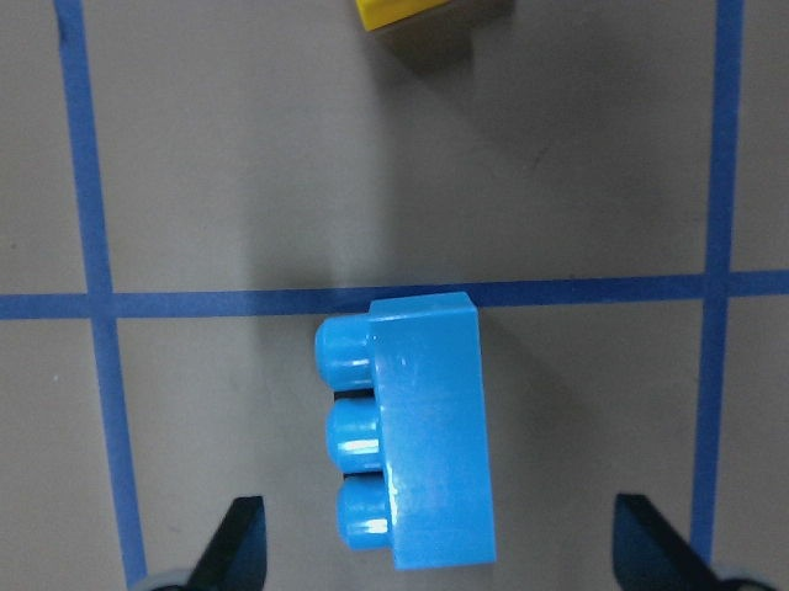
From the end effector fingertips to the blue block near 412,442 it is 3.6 centimeters.
